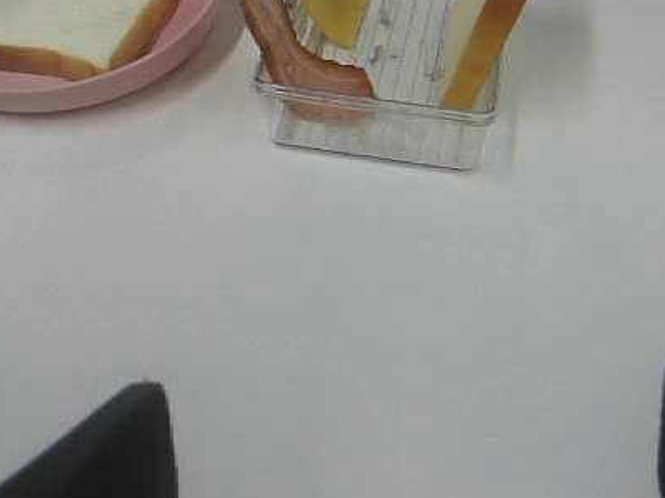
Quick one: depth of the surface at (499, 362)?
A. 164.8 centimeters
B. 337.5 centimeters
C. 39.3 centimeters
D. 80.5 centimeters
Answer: C
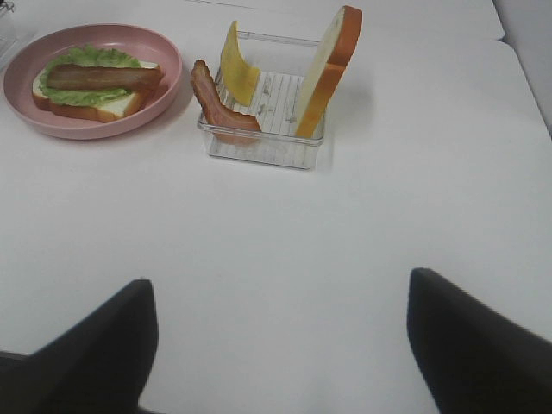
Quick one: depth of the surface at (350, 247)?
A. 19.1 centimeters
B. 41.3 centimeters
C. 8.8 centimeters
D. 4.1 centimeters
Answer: B
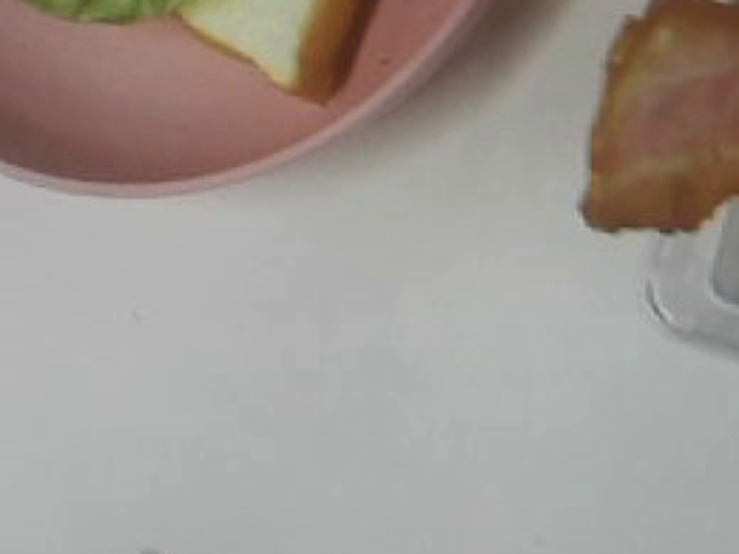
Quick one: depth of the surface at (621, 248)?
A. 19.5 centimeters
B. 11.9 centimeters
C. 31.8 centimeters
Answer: C
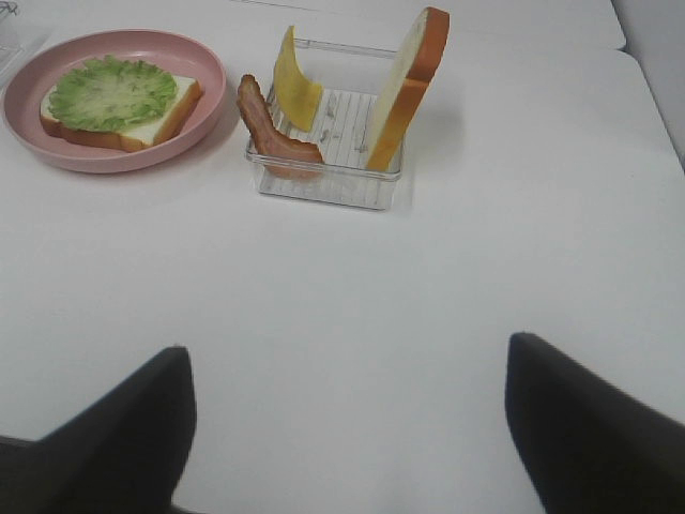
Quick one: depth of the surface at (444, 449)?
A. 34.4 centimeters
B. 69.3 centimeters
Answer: A
